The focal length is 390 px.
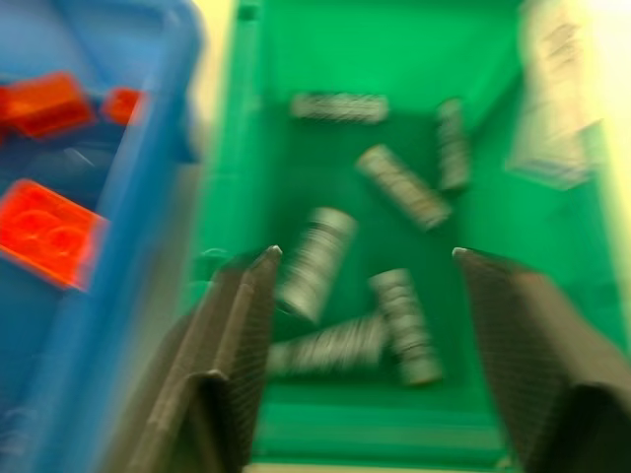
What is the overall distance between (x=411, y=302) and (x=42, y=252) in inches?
6.56

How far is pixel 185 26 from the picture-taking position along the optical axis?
0.15 m

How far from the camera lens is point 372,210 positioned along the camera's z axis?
0.683ft

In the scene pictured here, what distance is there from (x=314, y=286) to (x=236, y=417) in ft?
0.39

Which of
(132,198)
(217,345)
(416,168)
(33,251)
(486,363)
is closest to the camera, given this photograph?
(217,345)

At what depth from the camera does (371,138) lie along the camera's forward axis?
225 mm

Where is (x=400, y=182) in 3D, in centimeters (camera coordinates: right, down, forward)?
(4.7, -2.8, 20.5)

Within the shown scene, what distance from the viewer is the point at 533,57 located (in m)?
0.16

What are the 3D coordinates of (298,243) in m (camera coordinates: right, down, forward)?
(-0.006, 0.004, 0.193)

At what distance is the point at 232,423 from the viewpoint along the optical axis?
6.2 centimetres

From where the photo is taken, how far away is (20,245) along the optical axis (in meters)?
0.17

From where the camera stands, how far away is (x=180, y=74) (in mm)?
150

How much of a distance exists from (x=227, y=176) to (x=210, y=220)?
0.02 m

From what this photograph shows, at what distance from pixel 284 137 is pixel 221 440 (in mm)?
181

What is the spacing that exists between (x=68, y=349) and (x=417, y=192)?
0.544ft

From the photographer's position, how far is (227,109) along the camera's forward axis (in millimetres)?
136

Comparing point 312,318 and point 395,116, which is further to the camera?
point 395,116

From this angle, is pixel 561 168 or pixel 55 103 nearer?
pixel 561 168

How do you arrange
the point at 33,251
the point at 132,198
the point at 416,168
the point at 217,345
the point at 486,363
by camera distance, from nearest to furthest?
the point at 217,345 → the point at 486,363 → the point at 132,198 → the point at 33,251 → the point at 416,168

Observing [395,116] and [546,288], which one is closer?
[546,288]

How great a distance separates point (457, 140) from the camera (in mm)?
218

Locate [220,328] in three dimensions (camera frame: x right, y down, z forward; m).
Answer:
(-0.015, 0.015, 0.062)

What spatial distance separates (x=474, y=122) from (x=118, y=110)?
0.634ft
